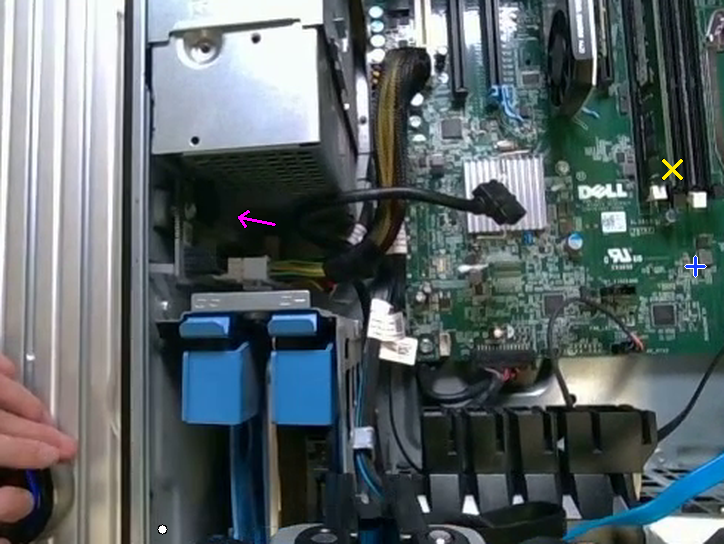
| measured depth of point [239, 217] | 28.1 centimeters |
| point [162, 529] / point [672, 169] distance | 31.0 centimeters |
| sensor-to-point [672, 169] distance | 32.7 centimeters |
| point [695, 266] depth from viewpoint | 33.6 centimeters |
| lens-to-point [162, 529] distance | 21.0 centimeters |
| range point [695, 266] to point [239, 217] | 25.4 centimeters |
